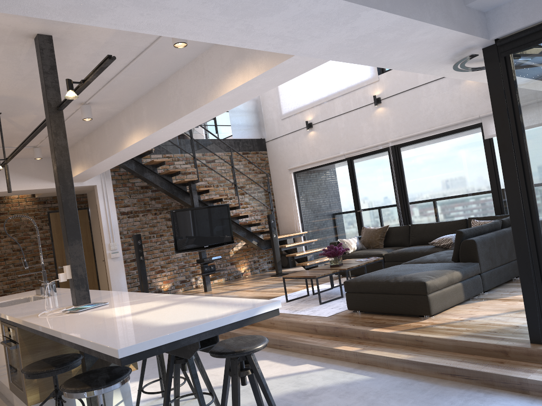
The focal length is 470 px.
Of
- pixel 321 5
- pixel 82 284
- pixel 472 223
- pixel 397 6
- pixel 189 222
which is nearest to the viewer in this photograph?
pixel 321 5

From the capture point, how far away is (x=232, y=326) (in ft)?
6.92

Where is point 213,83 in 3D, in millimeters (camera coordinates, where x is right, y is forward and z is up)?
(-507, 4108, 1108)

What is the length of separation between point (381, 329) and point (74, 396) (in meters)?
2.66

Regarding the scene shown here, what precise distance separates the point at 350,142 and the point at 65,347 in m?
6.56

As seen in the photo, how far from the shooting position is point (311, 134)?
9.54 metres

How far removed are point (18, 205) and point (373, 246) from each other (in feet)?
21.8

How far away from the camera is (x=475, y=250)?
191 inches

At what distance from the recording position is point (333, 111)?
903 cm

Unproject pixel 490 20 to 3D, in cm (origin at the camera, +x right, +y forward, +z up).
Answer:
(143, 306, 124)

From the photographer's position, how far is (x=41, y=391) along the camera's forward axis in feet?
10.8

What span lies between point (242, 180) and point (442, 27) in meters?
6.43

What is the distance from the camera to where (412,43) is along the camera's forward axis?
2909mm

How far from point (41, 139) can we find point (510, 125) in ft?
19.0

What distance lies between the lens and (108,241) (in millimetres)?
8172

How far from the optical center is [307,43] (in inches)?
103

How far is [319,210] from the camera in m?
9.69

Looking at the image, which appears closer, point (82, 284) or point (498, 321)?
point (82, 284)

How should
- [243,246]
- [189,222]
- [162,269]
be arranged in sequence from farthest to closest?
[243,246] > [162,269] > [189,222]

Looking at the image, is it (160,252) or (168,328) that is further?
(160,252)

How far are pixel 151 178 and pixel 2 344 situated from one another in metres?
5.04

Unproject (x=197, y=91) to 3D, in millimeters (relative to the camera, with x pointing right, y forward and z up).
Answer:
(-673, 4309, 1094)

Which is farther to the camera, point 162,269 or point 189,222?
point 162,269
